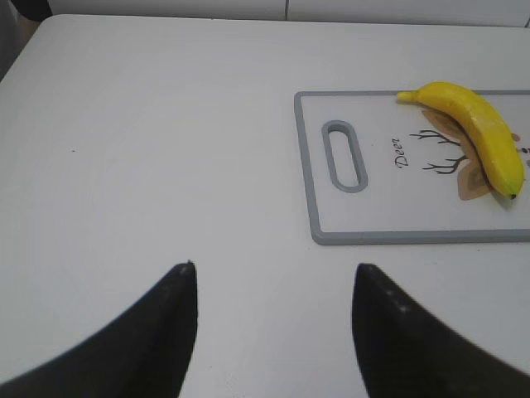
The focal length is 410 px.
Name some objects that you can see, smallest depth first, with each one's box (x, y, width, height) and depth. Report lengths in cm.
yellow banana: [398, 81, 126, 118]; 44.1 cm
white cutting board: [295, 91, 235, 154]; 45.3 cm

